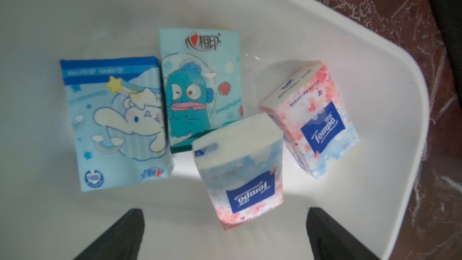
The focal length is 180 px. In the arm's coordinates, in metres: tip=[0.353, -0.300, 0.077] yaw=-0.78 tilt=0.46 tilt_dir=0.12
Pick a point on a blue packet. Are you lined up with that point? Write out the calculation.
Blue packet: at (115, 123)
Where the gripper would land: (218, 200)
Gap right in the picture ≈ -0.057 m
Gap up in the picture ≈ 0.046 m
Picture right, in the arm's axes = (cos(yaw), sin(yaw)) = (cos(-0.78), sin(-0.78)) = (0.711, -0.703)
Picture up, in the arm's axes = (-sin(yaw), cos(yaw)) = (0.703, 0.711)
Move = gap right × picture right + gap up × picture up = -0.057 × (0.711, -0.703) + 0.046 × (0.703, 0.711) = (-0.008, 0.073) m
Target = tip + move = (0.353, -0.300) + (-0.008, 0.073) = (0.345, -0.227) m
Length of the move = √((-0.008)² + 0.073²) = 0.073 m
Lined up (within 0.02 m)? 0.073 ≥ 0.02, so no
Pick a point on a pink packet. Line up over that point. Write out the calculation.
Pink packet: at (240, 172)
Where the gripper would land: (218, 200)
Gap right in the picture ≈ 0.010 m
Gap up in the picture ≈ 0.020 m
Picture right, in the arm's axes = (cos(yaw), sin(yaw)) = (cos(-0.78), sin(-0.78)) = (0.711, -0.703)
Picture up, in the arm's axes = (-sin(yaw), cos(yaw)) = (0.703, 0.711)
Move = gap right × picture right + gap up × picture up = 0.010 × (0.711, -0.703) + 0.020 × (0.703, 0.711) = (0.021, 0.007) m
Target = tip + move = (0.353, -0.300) + (0.021, 0.007) = (0.374, -0.293) m
Length of the move = √(0.021² + 0.007²) = 0.022 m
Lined up before moving (within 0.02 m)? 0.022 ≥ 0.02, so no
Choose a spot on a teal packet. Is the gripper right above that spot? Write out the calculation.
Teal packet: at (199, 84)
Where the gripper would land: (218, 200)
Gap right in the picture ≈ -0.009 m
Gap up in the picture ≈ 0.067 m
Picture right, in the arm's axes = (cos(yaw), sin(yaw)) = (cos(-0.78), sin(-0.78)) = (0.711, -0.703)
Picture up, in the arm's axes = (-sin(yaw), cos(yaw)) = (0.703, 0.711)
Move = gap right × picture right + gap up × picture up = -0.009 × (0.711, -0.703) + 0.067 × (0.703, 0.711) = (0.041, 0.054) m
Target = tip + move = (0.353, -0.300) + (0.041, 0.054) = (0.394, -0.246) m
Length of the move = √(0.041² + 0.054²) = 0.068 m
Lined up (within 0.02 m)? 0.068 ≥ 0.02, so no
